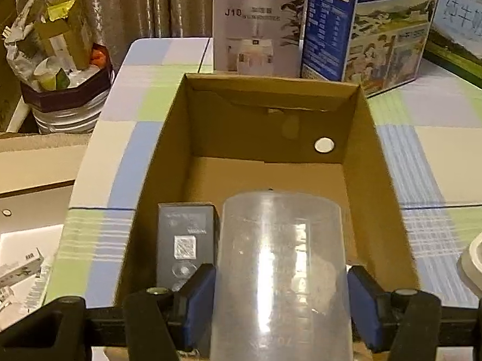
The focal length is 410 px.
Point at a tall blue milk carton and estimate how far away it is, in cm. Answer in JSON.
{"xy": [371, 5], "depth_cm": 53.8}
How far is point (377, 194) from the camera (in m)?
0.39
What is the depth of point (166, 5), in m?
1.54
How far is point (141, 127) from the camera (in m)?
0.58
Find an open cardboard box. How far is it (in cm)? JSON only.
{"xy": [371, 136], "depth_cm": 41.2}
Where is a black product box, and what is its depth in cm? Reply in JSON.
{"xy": [186, 244], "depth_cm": 28.8}
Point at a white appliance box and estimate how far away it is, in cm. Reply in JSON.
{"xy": [257, 19], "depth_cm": 56.8}
